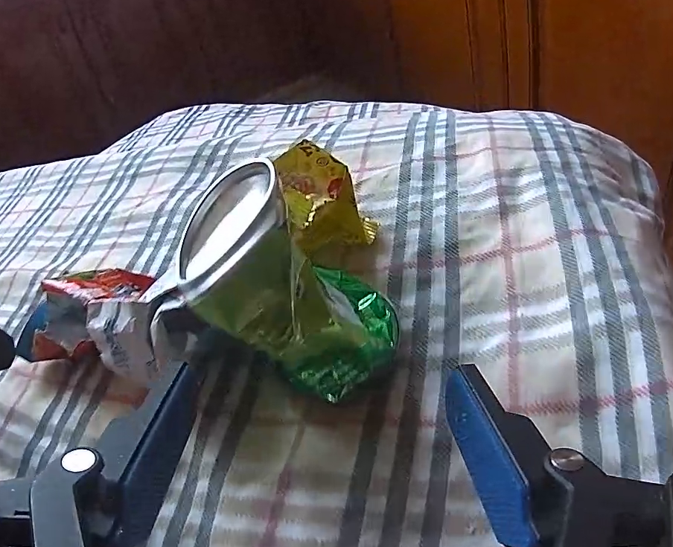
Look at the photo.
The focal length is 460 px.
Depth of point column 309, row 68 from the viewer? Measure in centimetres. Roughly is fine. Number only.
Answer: 149
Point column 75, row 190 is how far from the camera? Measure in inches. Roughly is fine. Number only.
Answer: 14
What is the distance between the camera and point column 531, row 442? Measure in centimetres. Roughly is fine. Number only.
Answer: 8
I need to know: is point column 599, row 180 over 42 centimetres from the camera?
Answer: No.
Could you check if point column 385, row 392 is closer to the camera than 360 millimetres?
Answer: Yes.
